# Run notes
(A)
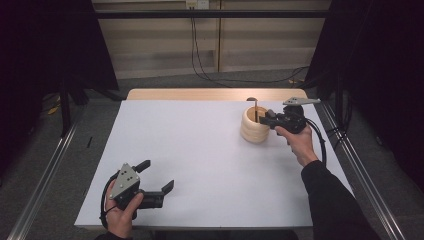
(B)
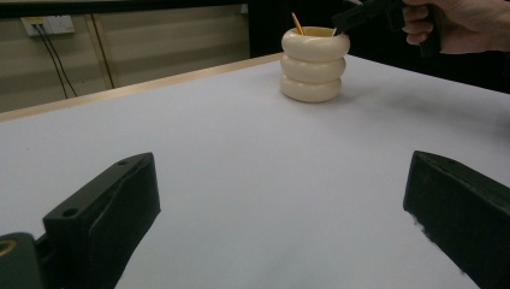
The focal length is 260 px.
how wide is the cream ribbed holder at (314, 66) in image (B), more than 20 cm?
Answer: No
